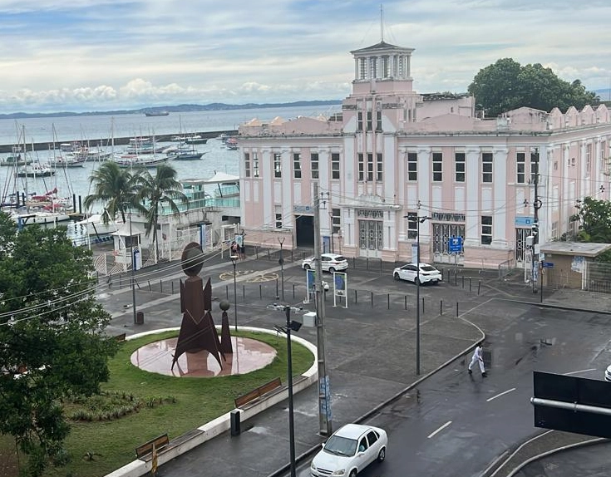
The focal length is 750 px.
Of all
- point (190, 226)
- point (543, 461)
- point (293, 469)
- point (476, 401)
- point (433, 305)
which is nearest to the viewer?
point (293, 469)

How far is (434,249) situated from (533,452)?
31159 mm

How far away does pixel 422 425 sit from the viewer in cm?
2469

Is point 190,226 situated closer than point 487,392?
No

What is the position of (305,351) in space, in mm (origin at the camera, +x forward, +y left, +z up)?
(32693, -3, -4869)

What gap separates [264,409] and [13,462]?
8219 mm

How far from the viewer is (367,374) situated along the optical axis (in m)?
29.9

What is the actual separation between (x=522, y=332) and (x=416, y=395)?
10.1 m

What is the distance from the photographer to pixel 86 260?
2160cm

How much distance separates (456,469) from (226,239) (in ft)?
140

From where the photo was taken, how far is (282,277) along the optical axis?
44.7 metres

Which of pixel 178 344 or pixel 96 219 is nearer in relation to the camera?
pixel 178 344

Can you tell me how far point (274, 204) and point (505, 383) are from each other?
3449 centimetres

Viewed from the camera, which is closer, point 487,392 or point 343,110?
point 487,392

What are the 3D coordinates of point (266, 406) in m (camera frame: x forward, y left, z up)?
(26.39, 1.36, -5.85)

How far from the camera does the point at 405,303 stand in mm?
41199

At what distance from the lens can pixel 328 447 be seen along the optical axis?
845 inches

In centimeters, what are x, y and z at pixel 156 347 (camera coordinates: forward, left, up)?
(3362, 659, -484)

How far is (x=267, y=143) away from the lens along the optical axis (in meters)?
60.2

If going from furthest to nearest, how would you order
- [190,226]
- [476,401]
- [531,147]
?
[190,226]
[531,147]
[476,401]

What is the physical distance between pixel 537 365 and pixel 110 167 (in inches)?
1399

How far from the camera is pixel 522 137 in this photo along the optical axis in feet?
159

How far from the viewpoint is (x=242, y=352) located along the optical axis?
32.8 metres
